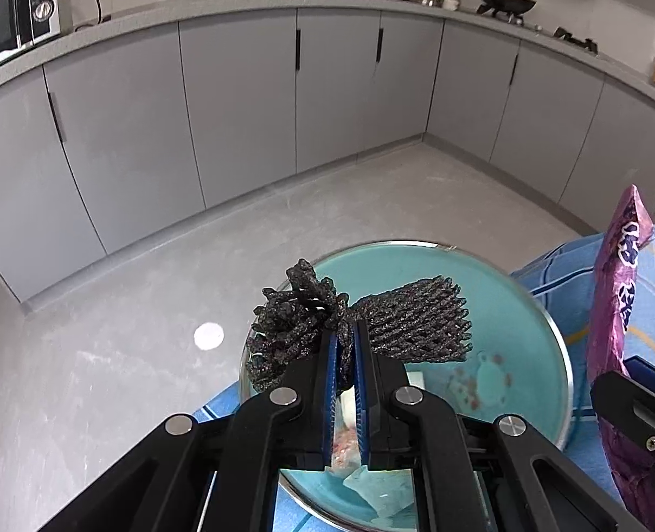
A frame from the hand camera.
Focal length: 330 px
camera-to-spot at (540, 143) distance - 1196 millimeters
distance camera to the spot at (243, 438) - 65 millimeters
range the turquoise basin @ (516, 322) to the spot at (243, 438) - 242 millimeters
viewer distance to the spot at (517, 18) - 1116 millimeters
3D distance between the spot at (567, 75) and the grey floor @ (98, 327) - 1940 millimeters
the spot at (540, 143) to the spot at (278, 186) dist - 1169 millimeters
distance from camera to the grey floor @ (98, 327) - 857 millimeters
